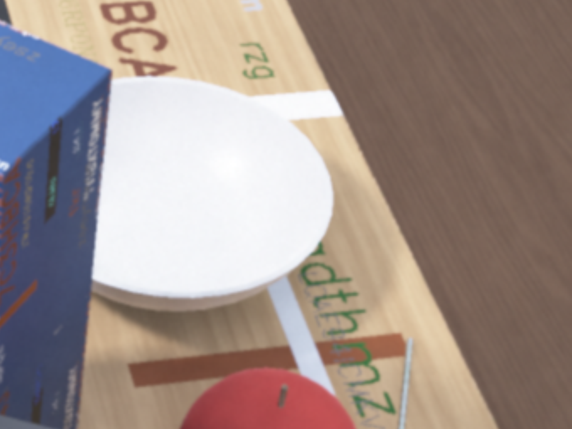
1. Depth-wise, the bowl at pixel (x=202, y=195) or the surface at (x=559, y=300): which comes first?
The bowl at pixel (x=202, y=195).
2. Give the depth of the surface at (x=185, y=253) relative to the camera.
Approx. 74 centimetres.
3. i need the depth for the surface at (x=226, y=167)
Approx. 78 centimetres.
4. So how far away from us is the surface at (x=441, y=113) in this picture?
Approx. 227 centimetres.
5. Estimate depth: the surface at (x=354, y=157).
Approx. 82 centimetres.
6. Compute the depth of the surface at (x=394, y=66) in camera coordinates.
Approx. 234 centimetres.
